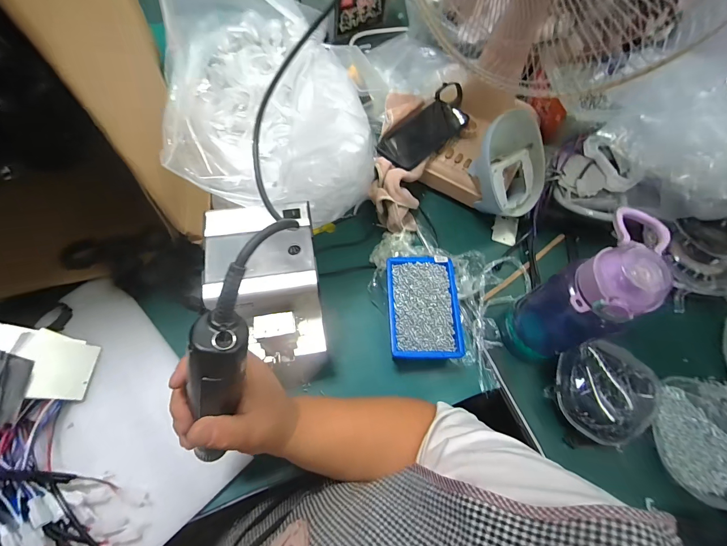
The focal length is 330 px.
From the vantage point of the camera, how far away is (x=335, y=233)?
594 mm

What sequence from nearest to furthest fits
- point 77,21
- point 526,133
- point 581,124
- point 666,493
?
point 77,21 < point 666,493 < point 526,133 < point 581,124

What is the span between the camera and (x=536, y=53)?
25.83 inches

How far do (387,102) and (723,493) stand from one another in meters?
0.771

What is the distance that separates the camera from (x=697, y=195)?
0.459m

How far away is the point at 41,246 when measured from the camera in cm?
55.0

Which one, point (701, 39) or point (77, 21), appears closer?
point (77, 21)

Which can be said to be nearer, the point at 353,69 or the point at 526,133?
the point at 526,133

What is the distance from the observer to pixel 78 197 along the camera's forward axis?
1.967 feet

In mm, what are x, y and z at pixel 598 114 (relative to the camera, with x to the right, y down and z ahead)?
(417, -281, 583)

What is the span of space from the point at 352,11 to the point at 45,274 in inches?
31.79

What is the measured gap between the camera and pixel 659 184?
51.2cm

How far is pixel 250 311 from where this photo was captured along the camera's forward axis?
37.4 cm

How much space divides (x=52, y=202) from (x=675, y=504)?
1.023m

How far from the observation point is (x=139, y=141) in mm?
370

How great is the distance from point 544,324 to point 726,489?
27.7 cm

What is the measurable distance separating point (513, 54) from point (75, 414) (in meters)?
0.866

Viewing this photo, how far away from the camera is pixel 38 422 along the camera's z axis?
391mm

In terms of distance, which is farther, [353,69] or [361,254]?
[353,69]

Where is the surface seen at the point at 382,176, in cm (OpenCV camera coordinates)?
(3.1, -15.6, 53.6)

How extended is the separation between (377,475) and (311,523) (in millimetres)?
73

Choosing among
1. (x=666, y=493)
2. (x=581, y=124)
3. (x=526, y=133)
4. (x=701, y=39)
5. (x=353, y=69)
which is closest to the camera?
(x=701, y=39)

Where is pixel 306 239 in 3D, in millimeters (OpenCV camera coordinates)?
(-68, -39, 387)
